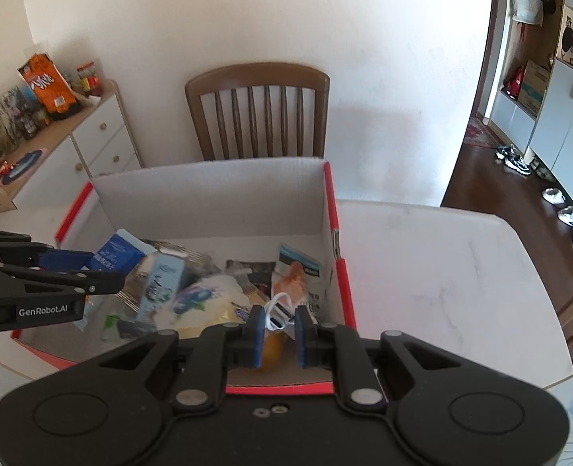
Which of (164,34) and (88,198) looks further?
(164,34)

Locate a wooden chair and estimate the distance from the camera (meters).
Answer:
[259,77], 0.832 meters

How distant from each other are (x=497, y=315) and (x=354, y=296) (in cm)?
18.1

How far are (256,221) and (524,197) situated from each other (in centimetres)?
214.9

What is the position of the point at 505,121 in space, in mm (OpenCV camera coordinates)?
(1921, -995, 1926)

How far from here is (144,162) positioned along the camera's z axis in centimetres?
110.2

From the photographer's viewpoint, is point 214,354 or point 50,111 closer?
point 214,354

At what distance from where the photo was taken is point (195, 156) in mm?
1093

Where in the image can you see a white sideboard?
[100,146]

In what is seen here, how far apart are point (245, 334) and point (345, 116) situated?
0.99 meters

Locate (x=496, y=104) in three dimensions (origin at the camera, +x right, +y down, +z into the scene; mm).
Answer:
(1914, -1189, 2013)

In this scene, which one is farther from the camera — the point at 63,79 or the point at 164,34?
the point at 164,34

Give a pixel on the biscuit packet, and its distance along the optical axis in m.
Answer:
[118, 254], 0.220 m

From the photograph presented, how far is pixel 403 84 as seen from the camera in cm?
85.1

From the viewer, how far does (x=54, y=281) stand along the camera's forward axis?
13.6 cm

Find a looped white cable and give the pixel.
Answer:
[278, 305]

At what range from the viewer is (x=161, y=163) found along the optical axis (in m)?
1.11

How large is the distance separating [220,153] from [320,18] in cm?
58.8

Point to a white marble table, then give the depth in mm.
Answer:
(446, 281), 309 mm

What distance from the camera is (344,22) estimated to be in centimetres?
71.2

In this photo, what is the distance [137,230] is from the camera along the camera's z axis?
355 mm

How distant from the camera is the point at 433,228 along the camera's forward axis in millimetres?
366
